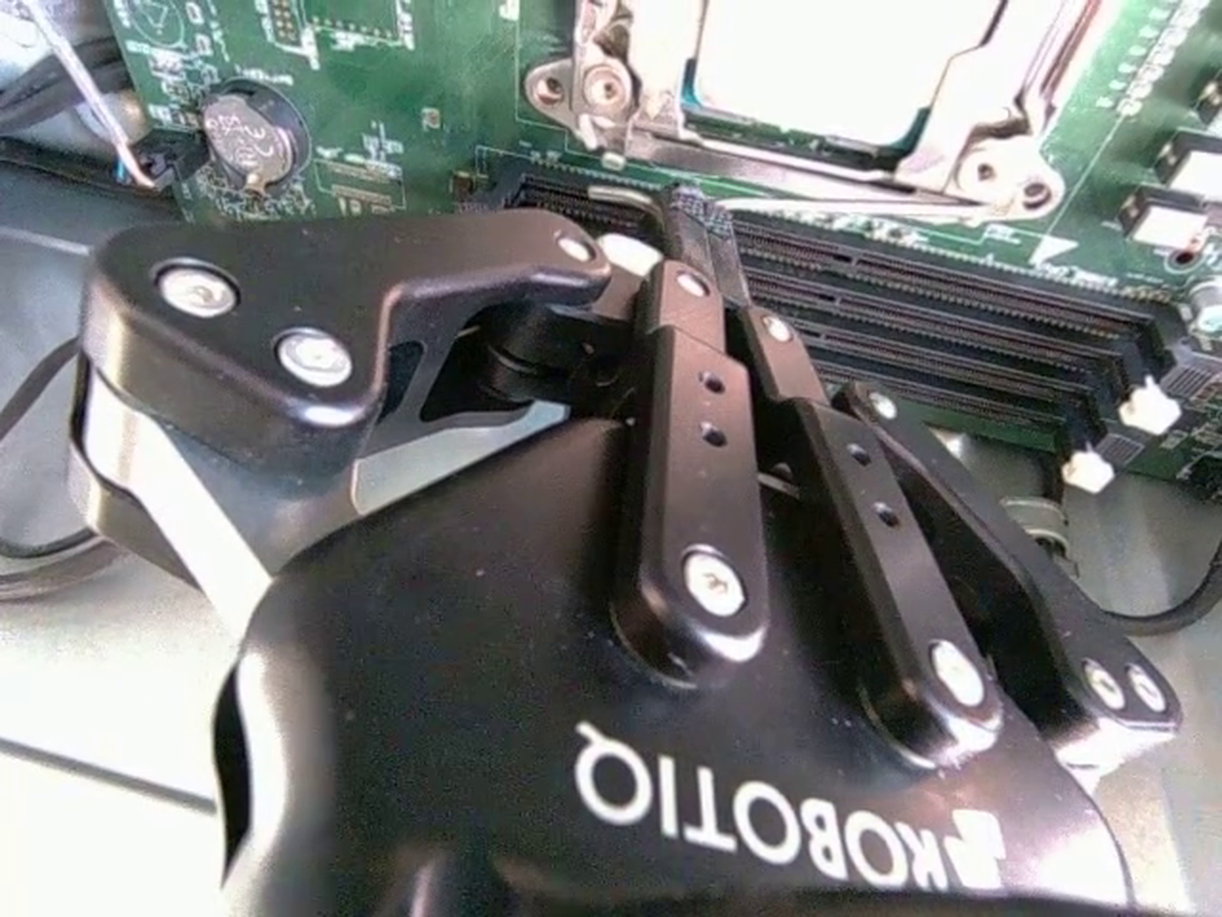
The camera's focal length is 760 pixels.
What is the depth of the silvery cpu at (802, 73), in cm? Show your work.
Actual size ≈ 4.0 cm
Edges: (694, 73), (942, 73)
Size in the image = 942 − 694 = 248 px
Distance from the camera = focal length × actual size ÷ size in the image = 760 × 4.0 ÷ 248 = 12.3 cm
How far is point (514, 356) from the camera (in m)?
0.106
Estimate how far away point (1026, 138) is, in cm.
12.9
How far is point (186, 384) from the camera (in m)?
0.064
